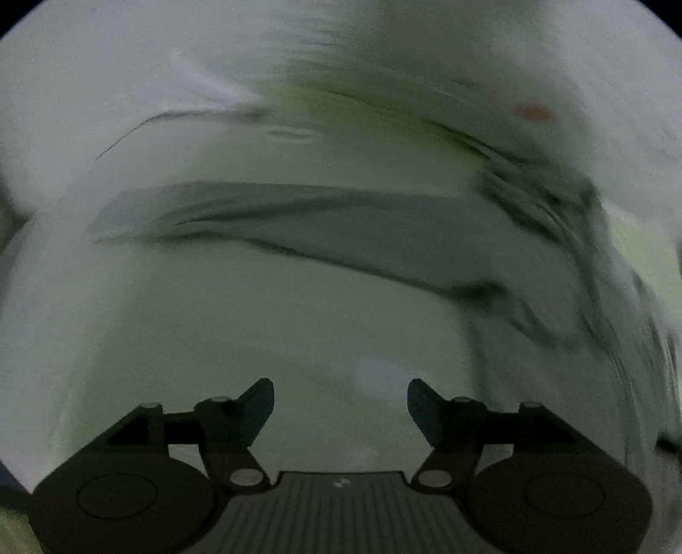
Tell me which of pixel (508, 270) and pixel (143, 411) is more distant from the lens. Pixel (508, 270).
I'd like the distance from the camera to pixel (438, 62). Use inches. 14 in or so.
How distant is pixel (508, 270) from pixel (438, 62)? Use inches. Approximately 13 in.
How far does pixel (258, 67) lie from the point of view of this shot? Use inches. Close to 17 in.
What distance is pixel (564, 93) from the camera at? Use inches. Depth: 13 in.
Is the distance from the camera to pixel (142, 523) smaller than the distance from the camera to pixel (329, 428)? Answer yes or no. yes
